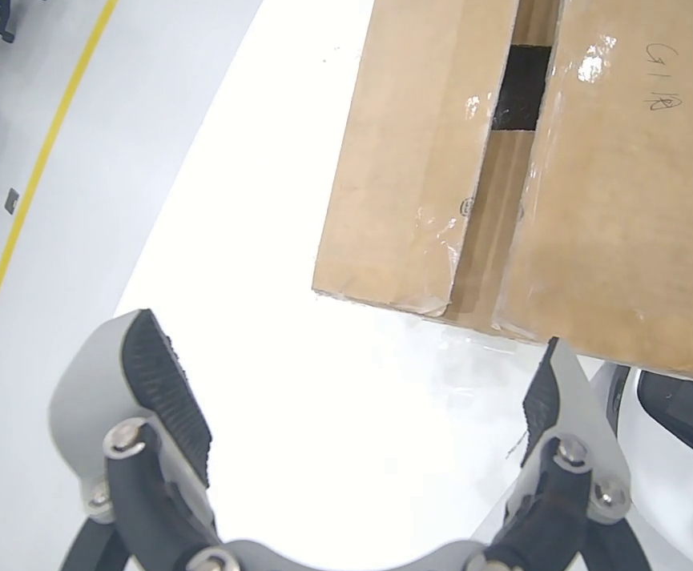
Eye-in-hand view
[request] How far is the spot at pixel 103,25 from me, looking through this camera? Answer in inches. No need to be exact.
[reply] 73
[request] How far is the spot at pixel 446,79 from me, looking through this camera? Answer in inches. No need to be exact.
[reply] 9
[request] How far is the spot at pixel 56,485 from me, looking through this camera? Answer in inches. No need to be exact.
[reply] 62
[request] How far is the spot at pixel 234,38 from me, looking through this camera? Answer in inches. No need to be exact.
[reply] 57
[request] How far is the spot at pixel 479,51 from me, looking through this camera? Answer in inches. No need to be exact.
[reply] 9
